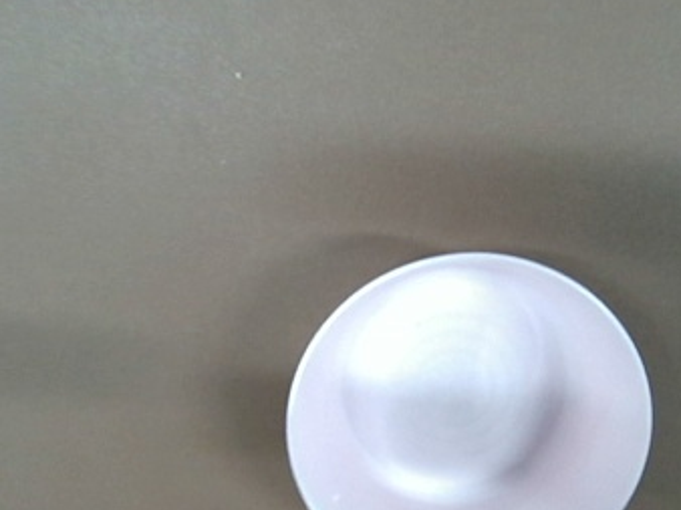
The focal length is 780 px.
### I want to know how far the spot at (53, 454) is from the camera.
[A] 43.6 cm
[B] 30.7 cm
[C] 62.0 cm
[B]

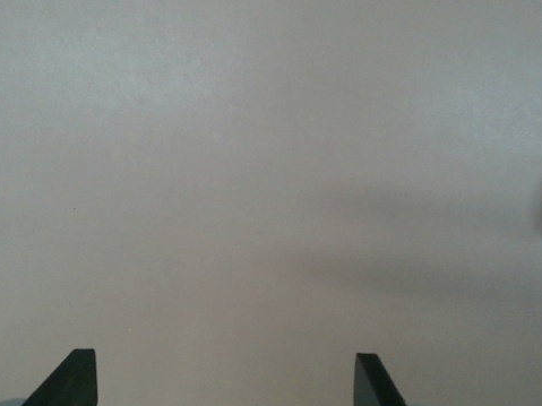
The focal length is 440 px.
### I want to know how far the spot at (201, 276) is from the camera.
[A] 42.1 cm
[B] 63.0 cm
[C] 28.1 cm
[B]

